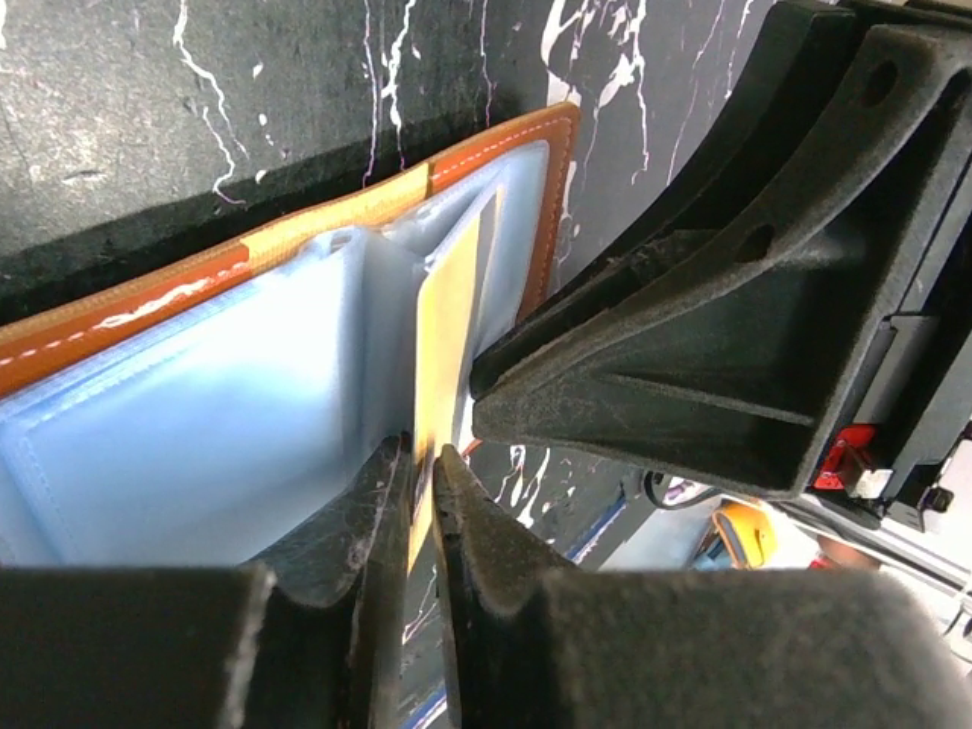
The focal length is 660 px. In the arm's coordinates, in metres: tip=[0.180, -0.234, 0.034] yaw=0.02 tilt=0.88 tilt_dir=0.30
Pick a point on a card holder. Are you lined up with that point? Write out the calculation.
Card holder: pixel (160, 456)
Going straight down, the gripper lands at: (418, 449)
Error right in the picture ≈ -0.050 m
Error up in the picture ≈ 0.026 m
Picture right, in the arm's axes = (cos(yaw), sin(yaw)) = (cos(0.02), sin(0.02)) = (1.000, 0.020)
Picture up, in the arm's axes = (-sin(yaw), cos(yaw)) = (-0.020, 1.000)
Move = error right * picture right + error up * picture up = -0.050 * (1.000, 0.020) + 0.026 * (-0.020, 1.000) = (-0.051, 0.025) m
Target = tip + move = (0.180, -0.234) + (-0.051, 0.025) = (0.129, -0.209) m
Length of the move = sqrt((-0.051)^2 + 0.025^2) = 0.057 m
Lined up (within 0.02 m)? 0.057 >= 0.02, so no
